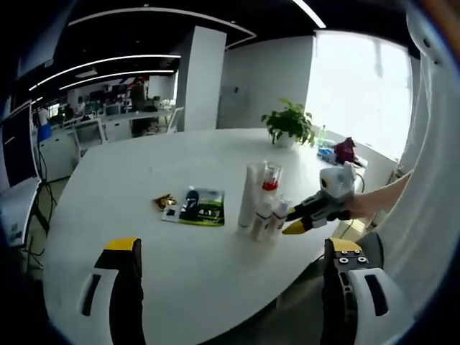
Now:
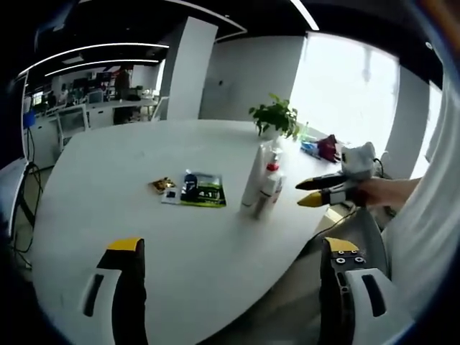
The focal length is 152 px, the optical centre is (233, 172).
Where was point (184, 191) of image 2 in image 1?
[184, 209]
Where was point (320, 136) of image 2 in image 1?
[338, 140]
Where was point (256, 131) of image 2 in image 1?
[269, 139]
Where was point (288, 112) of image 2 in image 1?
[302, 117]
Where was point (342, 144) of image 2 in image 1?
[361, 146]
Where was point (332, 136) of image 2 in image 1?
[349, 139]
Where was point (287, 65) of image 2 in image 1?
[299, 67]
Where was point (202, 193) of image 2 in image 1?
[201, 211]
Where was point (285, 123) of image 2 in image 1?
[299, 129]
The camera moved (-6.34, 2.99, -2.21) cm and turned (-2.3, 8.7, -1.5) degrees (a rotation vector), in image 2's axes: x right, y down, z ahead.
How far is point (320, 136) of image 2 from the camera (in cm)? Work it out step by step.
Same point in image 1: (338, 140)
Lens distortion: too large to triangulate
Estimated depth ≈ 215.0 cm
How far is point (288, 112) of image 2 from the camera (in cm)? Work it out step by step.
Same point in image 1: (302, 117)
Lens distortion: too large to triangulate
Estimated depth ≈ 100.3 cm
